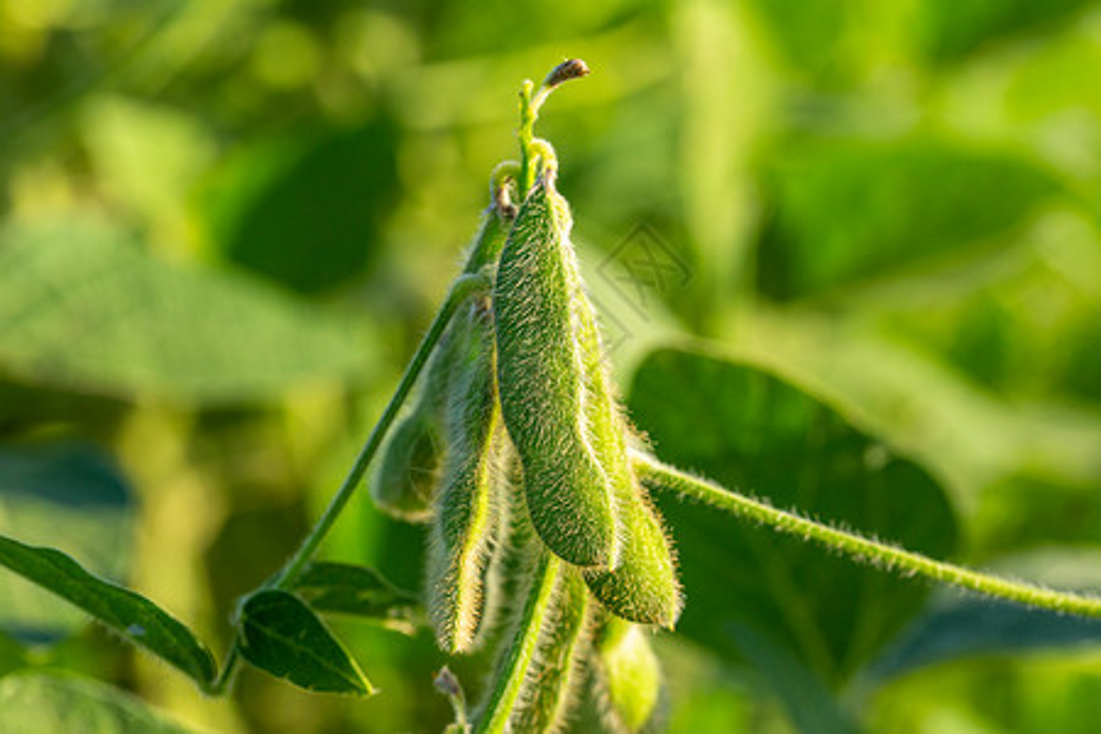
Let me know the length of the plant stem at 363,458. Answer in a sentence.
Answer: In real life, the plant stem at 363,458 is about 6.0 centimeters long.
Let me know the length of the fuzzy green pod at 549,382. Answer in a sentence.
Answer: In real life, the fuzzy green pod at 549,382 is about 4.4 centimeters long.
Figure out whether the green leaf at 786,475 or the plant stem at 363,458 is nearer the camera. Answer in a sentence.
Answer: In the comparison between the plant stem at 363,458 and the green leaf at 786,475, the closer to the camera is the plant stem.
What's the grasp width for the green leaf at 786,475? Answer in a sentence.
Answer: The width of the green leaf at 786,475 is 5.7 centimeters.
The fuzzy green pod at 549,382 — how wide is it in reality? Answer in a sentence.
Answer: To grasp the fuzzy green pod at 549,382, the gripper must open about 1.0 centimeters.
